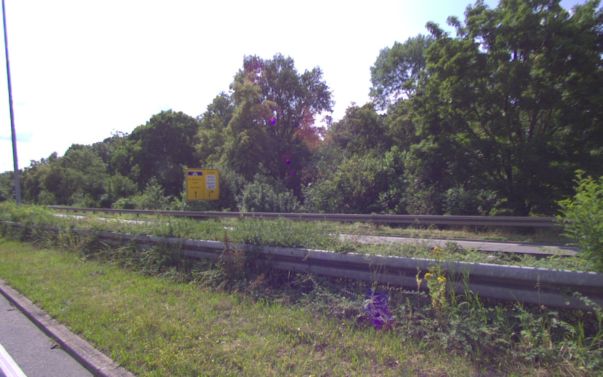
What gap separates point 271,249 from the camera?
484 centimetres

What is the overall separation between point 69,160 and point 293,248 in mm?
81200

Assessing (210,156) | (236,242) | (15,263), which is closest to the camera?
(236,242)

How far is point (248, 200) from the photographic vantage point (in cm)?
2654

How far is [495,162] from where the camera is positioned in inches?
600

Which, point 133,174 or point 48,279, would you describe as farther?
point 133,174

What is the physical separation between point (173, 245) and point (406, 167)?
46.9ft

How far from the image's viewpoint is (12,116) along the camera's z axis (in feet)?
48.8

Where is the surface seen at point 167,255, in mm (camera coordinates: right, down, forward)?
(-2362, 1155, 6559)

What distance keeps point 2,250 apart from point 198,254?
9.11m

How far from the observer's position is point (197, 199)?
27212 millimetres

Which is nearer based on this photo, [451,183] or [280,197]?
[451,183]

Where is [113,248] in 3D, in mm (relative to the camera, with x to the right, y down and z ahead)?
(-4009, 1253, 7942)

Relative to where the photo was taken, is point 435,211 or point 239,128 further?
point 239,128

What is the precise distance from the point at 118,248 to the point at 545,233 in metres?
13.2

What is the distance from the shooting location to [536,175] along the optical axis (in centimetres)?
1513

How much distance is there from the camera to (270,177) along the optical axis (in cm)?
4541

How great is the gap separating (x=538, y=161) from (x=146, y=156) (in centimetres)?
6015

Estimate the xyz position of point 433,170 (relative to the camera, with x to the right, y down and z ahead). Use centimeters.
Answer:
(605, -80, 1713)

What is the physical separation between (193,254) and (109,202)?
4885cm

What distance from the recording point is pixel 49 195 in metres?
77.2

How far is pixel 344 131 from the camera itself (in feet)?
178

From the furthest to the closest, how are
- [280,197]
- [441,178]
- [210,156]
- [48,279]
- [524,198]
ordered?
[210,156] > [280,197] > [441,178] > [524,198] > [48,279]
